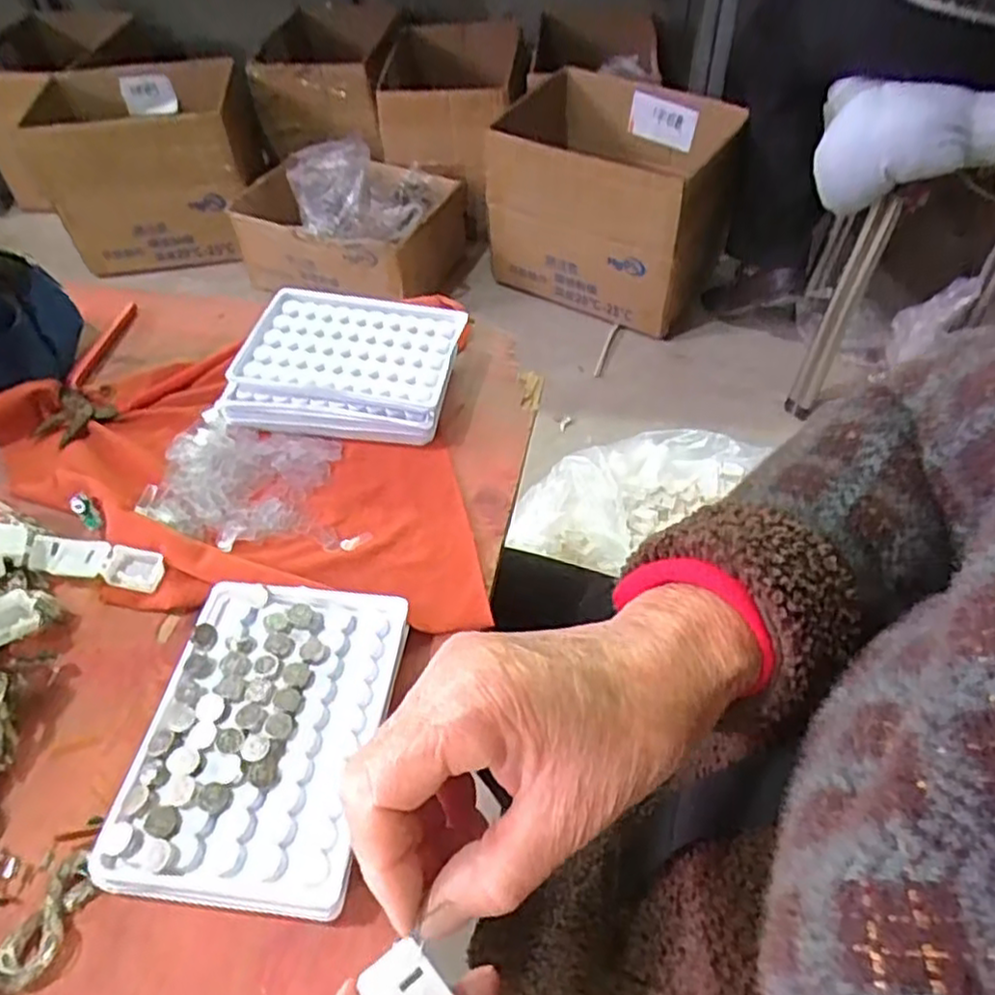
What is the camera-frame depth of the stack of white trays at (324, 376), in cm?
46.1
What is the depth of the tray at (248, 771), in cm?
30.6
